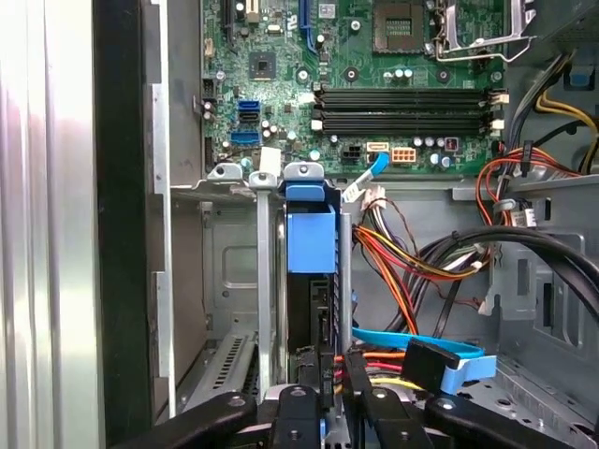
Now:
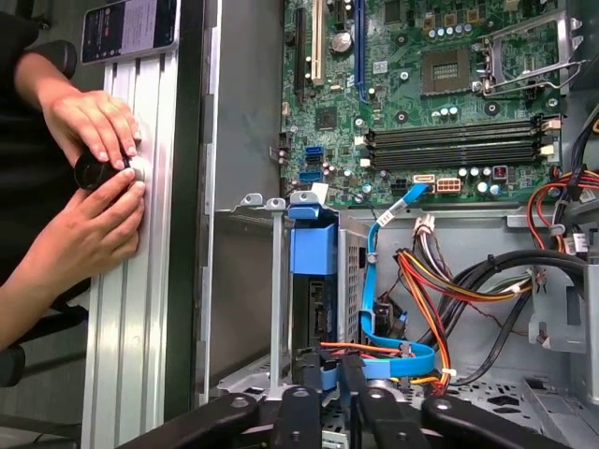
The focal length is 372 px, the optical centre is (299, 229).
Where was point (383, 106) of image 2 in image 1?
[330, 58]
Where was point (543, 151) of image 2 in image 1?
[494, 125]
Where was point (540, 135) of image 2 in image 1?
[488, 108]
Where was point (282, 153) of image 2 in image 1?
[208, 106]
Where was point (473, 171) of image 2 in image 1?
[428, 141]
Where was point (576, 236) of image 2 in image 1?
[528, 211]
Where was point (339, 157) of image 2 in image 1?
[279, 116]
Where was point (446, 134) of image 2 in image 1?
[400, 99]
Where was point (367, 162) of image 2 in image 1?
[319, 124]
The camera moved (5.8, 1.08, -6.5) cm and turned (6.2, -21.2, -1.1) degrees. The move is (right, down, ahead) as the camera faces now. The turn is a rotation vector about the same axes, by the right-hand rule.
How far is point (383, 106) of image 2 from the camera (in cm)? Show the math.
Same point in image 1: (330, 58)
Lens distortion: small
Corrected for the turn = (330, 58) rotated by (-6.2, 21.2, 1.1) degrees = (479, 92)
Shift in x = 479 − 383 = 96 px
Pixels from centre = 479 − 299 = 180 px
Depth = (focal length × move right − pixels from centre × move ahead) / shift = (372 × 5.8 − 180 × (-6.5)) / 96 = (2157.6 − (-1170)) / 96 = 3327.6 / 96 = 34.7 cm
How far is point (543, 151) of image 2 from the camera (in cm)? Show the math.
Same point in image 1: (494, 125)
Lens distortion: small
Corrected for the turn = (494, 125) rotated by (-6.2, 21.2, 1.1) degrees = (717, 147)
Shift in x = 717 − 543 = 174 px
Pixels from centre = 717 − 299 = 418 px
Depth = (focal length × move right − pixels from centre × move ahead) / shift = (372 × 5.8 − 418 × (-6.5)) / 174 = (2157.6 − (-2717)) / 174 = 4874.6 / 174 = 28.0 cm
